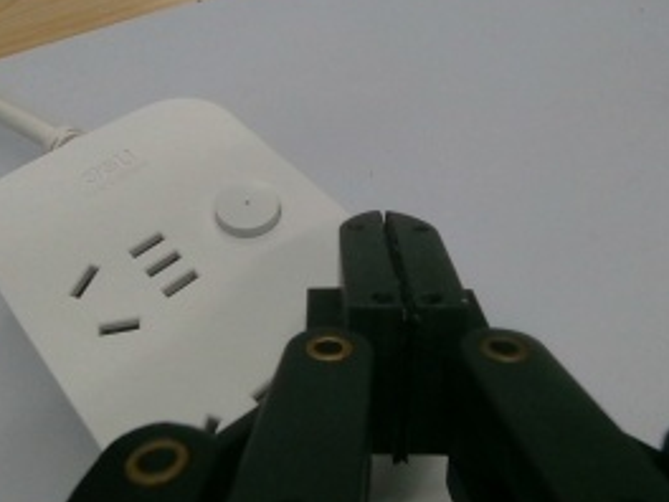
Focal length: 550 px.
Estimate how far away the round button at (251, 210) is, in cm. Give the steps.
Real size: about 1.4 cm
Edges: (216, 210), (280, 210)
Size in the image = 280 - 216 = 64 px
Distance from the camera = focal length * real size / size in the image = 550 * 1.4 / 64 = 12.0 cm
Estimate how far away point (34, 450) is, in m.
0.120
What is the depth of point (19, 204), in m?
0.121
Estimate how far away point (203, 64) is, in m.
0.204
